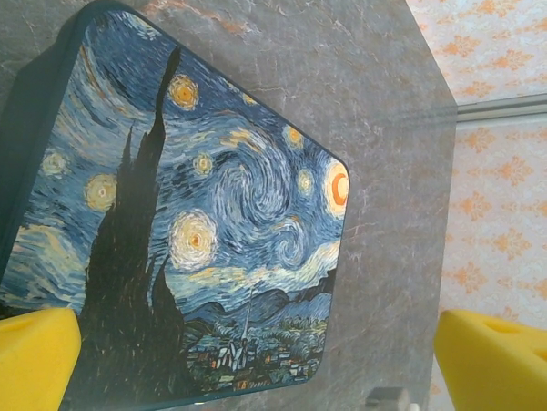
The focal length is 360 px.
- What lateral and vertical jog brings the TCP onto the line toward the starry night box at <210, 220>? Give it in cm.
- Left by 1.8 centimetres, up by 0.1 centimetres.
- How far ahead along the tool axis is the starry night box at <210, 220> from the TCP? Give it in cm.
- Approximately 5.3 centimetres.
